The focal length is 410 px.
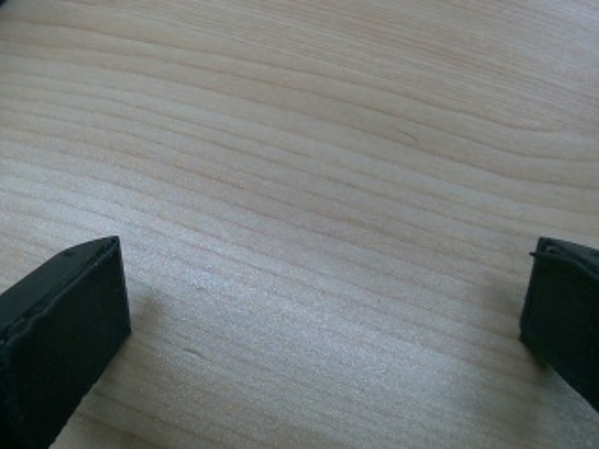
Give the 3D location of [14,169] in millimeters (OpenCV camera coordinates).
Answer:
(-82, -16, 114)

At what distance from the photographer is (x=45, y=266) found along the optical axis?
6.9cm

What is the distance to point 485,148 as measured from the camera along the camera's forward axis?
120mm

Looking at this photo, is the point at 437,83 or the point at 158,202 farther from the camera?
the point at 437,83

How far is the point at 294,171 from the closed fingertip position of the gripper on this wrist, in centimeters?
2.3

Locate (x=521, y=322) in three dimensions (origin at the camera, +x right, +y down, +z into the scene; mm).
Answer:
(51, 23, 95)

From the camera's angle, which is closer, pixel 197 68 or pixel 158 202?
pixel 158 202

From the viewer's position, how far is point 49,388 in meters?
0.060

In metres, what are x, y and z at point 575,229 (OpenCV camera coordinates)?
(0.073, 0.001, 0.109)

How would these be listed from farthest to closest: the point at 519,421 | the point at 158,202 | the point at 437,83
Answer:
the point at 437,83 → the point at 158,202 → the point at 519,421

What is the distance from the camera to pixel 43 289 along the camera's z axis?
6.2 centimetres

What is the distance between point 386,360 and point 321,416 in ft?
0.063

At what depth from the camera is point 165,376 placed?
9.0 cm

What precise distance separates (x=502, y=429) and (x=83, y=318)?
8.7 cm

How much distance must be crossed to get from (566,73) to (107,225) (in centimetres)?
14.9

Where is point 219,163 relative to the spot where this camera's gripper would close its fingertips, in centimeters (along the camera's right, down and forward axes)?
(-2.8, -2.4, 0.3)

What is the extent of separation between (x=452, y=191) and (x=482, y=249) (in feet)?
0.059

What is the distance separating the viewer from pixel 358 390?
9.0 cm

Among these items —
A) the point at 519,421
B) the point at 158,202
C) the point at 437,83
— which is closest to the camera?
the point at 519,421

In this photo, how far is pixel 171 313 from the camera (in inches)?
3.80

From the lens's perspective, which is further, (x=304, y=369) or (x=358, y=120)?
(x=358, y=120)

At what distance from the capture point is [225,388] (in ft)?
0.294

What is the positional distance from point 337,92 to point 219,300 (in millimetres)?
74

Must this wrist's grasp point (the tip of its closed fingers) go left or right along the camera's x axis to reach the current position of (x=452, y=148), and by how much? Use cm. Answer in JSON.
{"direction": "right", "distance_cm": 3.9}

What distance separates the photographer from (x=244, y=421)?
8.7cm

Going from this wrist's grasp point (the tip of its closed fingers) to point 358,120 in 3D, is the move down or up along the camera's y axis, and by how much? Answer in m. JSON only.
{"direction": "up", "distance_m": 0.038}

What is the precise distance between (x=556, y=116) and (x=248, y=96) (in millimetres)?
95
